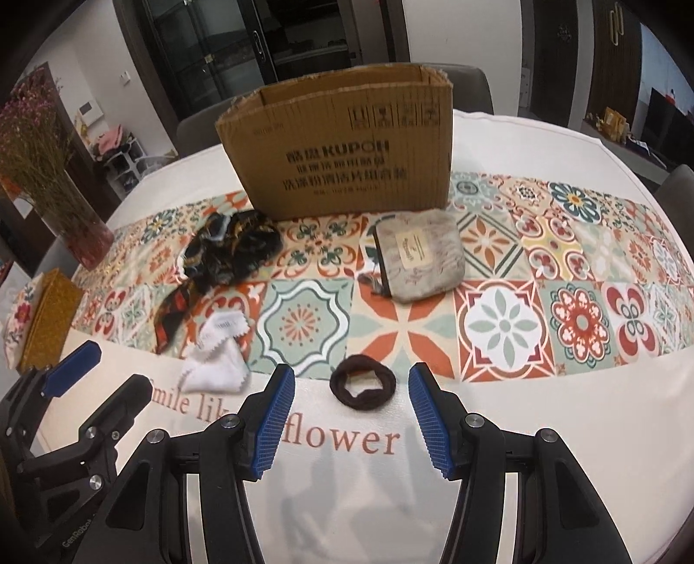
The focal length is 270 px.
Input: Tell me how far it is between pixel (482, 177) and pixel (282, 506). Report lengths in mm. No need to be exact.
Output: 439 mm
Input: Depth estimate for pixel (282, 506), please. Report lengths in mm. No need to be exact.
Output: 155 mm
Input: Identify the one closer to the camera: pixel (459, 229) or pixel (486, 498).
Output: pixel (486, 498)
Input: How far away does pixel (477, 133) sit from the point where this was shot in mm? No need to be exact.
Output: 399 mm
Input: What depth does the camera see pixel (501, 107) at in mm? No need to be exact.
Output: 988 mm
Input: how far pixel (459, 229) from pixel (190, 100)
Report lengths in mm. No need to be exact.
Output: 1930 mm
